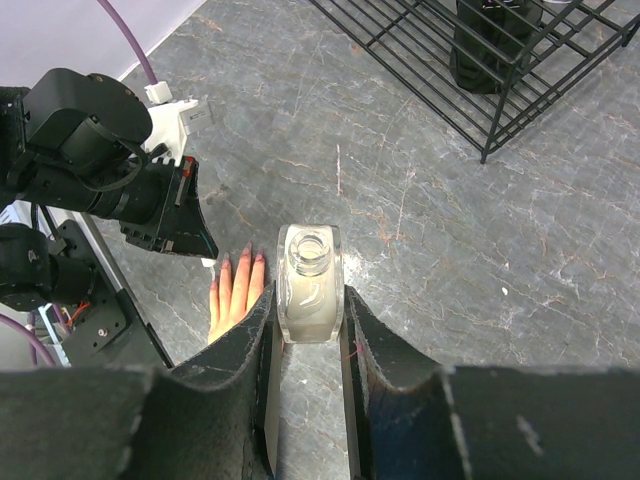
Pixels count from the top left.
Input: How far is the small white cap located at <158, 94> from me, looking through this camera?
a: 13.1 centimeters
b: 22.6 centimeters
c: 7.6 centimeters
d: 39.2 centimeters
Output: d
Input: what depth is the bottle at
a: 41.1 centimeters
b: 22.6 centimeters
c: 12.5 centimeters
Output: c
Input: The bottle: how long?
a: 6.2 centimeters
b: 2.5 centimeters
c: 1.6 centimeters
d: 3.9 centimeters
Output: d
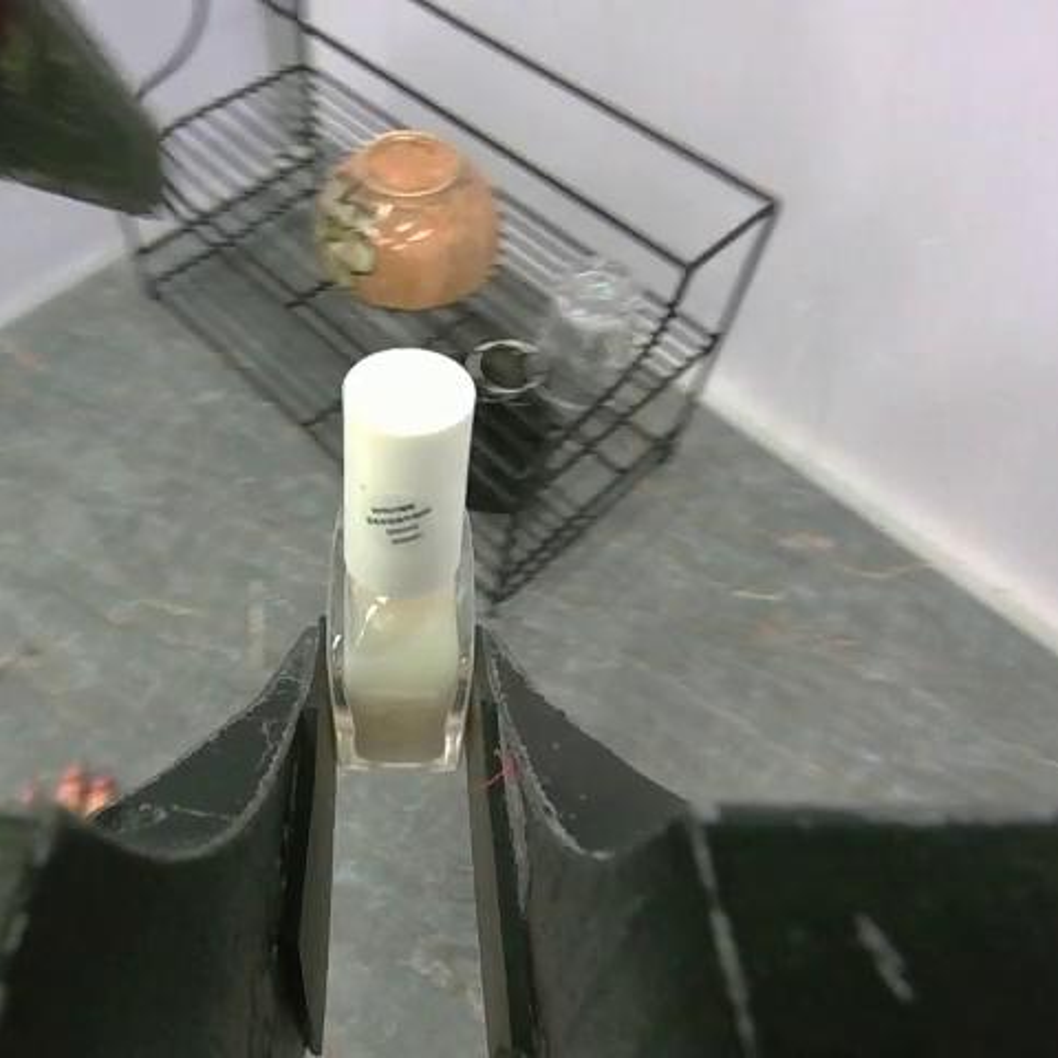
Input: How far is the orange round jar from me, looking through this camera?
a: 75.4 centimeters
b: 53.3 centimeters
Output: b
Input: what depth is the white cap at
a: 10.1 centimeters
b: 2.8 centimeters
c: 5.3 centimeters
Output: a
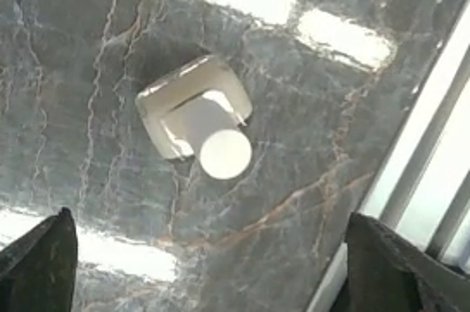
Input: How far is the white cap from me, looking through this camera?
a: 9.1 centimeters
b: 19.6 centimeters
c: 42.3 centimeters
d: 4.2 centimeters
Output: b
